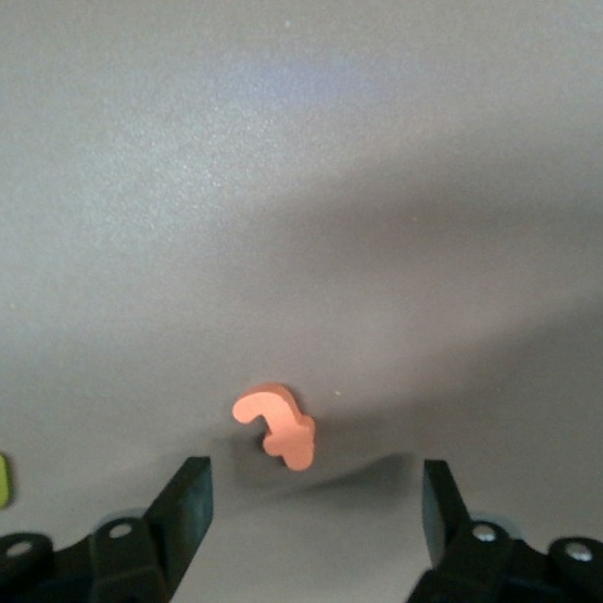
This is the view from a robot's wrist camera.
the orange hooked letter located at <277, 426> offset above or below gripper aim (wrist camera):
up 2.1 cm
